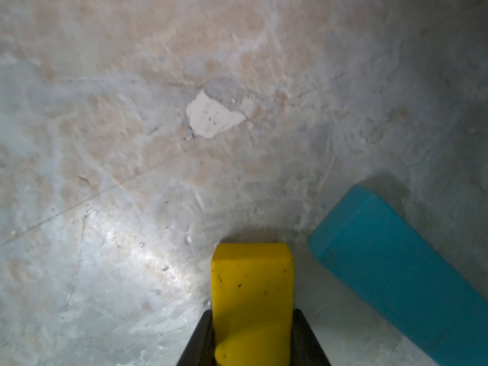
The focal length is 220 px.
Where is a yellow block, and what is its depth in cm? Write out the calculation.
Position in the image: (253, 268)
Opposite edges: (213, 319), (291, 319)
Size in the image = 291 − 213 = 78 px
Real size ≈ 2.7 cm
Distance from the camera = focal length × real size / size in the image = 220 × 2.7 / 78 = 7.6 cm
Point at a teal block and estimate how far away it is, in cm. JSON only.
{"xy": [373, 251], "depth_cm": 7.7}
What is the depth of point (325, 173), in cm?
8.4
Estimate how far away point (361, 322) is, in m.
0.097
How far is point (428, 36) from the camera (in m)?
0.076
